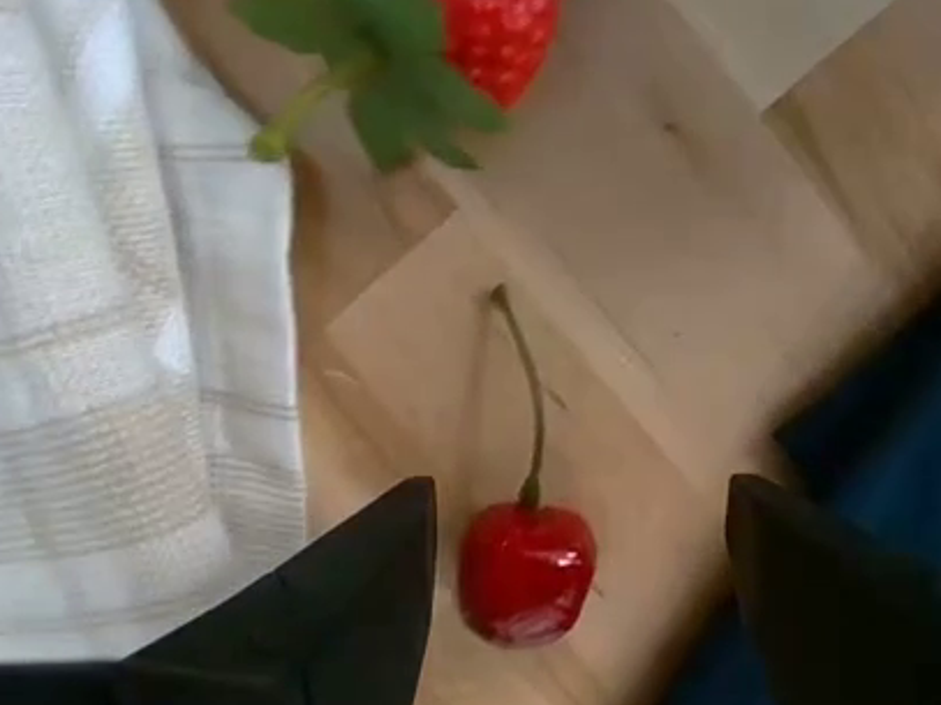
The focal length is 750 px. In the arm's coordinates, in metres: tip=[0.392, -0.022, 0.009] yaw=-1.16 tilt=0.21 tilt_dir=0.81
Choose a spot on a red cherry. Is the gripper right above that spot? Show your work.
Red cherry: at (525, 567)
Going straight down, the gripper lands at: (593, 472)
Offset right in the picture ≈ -0.010 m
Offset up in the picture ≈ -0.011 m
Picture right, in the arm's axes = (cos(yaw), sin(yaw)) = (cos(-1.16), sin(-1.16)) = (0.399, -0.917)
Picture up, in the arm's axes = (-sin(yaw), cos(yaw)) = (0.917, 0.399)
Move = offset right × picture right + offset up × picture up = -0.010 × (0.399, -0.917) + (-0.011) × (0.917, 0.399) = (-0.014, 0.005) m
Goal = tip + move = (0.392, -0.022) + (-0.014, 0.005) = (0.378, -0.017) m
Length of the move = √((-0.014)² + 0.005²) = 0.015 m
Lined up (within 0.02 m)? 0.015 < 0.02, so yes
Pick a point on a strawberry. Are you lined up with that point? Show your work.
Strawberry: at (458, 8)
Going straight down, the gripper lands at: (593, 472)
Offset right in the picture ≈ -0.017 m
Offset up in the picture ≈ 0.063 m
Picture right, in the arm's axes = (cos(yaw), sin(yaw)) = (cos(-1.16), sin(-1.16)) = (0.399, -0.917)
Picture up, in the arm's axes = (-sin(yaw), cos(yaw)) = (0.917, 0.399)
Move = offset right × picture right + offset up × picture up = -0.017 × (0.399, -0.917) + 0.063 × (0.917, 0.399) = (0.051, 0.041) m
Goal = tip + move = (0.392, -0.022) + (0.051, 0.041) = (0.443, 0.019) m
Length of the move = √(0.051² + 0.041²) = 0.065 m
Lined up (within 0.02 m)? 0.065 ≥ 0.02, so no
